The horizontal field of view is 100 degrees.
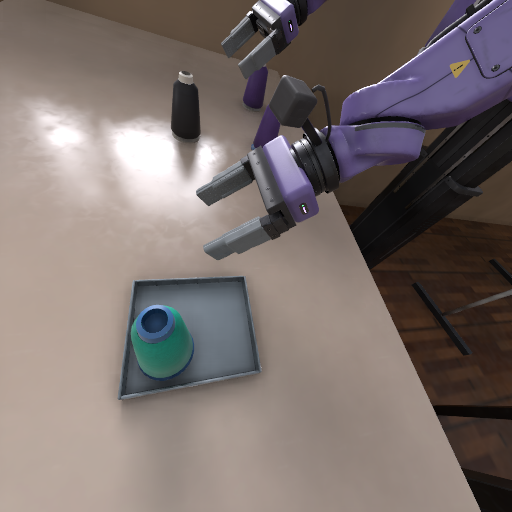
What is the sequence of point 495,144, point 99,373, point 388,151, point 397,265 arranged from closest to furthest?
point 388,151 → point 99,373 → point 495,144 → point 397,265

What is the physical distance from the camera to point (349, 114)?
20.7 cm

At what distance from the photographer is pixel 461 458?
1009 mm

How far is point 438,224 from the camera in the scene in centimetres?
215.0

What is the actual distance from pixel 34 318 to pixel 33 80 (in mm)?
559

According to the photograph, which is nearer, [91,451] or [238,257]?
[91,451]

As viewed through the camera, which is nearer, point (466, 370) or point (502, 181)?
point (466, 370)

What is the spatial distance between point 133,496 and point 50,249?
0.29 m

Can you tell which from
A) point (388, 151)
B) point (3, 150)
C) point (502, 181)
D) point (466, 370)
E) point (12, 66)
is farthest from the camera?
point (502, 181)

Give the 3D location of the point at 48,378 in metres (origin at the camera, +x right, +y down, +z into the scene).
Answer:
(-0.208, 0.123, 0.214)

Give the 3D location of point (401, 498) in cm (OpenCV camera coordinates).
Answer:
(16.1, 26.8, 23.6)

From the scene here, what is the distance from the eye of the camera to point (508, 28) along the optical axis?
0.478ft

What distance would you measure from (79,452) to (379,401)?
0.34m

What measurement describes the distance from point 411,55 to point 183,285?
5.039 ft

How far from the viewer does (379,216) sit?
893 millimetres

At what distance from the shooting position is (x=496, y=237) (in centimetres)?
232.7

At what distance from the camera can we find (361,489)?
0.23 m

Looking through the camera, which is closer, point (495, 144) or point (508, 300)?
point (495, 144)

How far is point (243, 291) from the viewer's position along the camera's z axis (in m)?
0.32

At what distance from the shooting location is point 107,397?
0.715 ft

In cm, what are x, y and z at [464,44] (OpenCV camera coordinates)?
(15.6, -15.8, 16.0)

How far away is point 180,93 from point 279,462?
23.27 inches

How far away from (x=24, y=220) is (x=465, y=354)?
80.05 inches
